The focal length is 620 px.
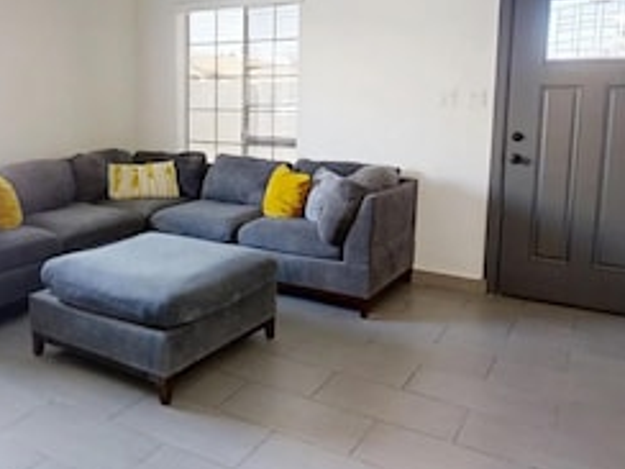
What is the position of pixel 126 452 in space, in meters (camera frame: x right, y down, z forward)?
(-0.73, 0.82, 2.39)

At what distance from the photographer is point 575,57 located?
398cm

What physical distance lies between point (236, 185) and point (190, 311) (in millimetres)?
2210

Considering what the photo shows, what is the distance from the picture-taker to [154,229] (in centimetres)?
448

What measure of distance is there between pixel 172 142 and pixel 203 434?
3452mm

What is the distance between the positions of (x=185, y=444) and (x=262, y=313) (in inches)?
38.0

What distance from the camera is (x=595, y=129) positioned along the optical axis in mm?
4025

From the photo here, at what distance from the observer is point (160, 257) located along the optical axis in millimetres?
3079

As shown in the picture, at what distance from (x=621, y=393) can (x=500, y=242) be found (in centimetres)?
139

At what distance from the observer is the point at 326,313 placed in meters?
3.95

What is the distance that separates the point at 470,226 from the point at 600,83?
1.18m

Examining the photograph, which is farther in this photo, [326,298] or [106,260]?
[326,298]

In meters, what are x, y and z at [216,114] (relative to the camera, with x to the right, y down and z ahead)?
(-0.87, -1.06, 5.27)

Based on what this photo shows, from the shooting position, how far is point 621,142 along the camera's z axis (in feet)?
13.1

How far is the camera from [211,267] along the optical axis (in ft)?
9.81

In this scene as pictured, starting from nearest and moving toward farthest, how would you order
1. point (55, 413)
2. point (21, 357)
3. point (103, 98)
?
point (55, 413) < point (21, 357) < point (103, 98)

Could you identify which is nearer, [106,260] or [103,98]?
[106,260]

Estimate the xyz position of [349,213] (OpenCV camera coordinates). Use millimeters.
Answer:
(185, -141, 3827)

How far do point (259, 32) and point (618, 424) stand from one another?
3564 millimetres

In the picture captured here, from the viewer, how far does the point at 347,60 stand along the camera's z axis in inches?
178

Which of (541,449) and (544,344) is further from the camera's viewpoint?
(544,344)

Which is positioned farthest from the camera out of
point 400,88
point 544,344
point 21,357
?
point 400,88

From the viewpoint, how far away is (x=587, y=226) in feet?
13.7
